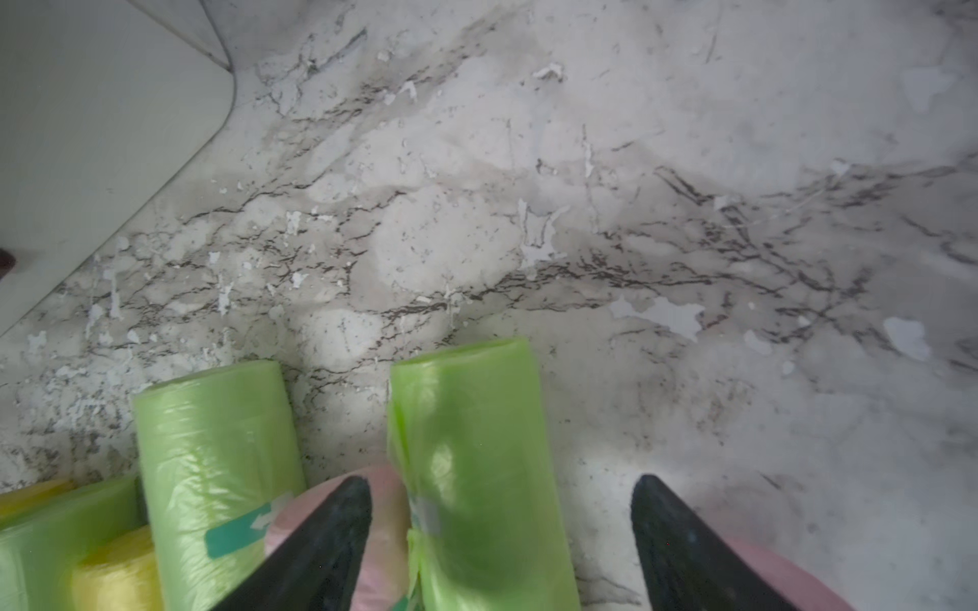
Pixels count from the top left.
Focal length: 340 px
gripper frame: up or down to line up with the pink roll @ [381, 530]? down
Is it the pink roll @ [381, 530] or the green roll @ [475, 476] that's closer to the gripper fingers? the green roll
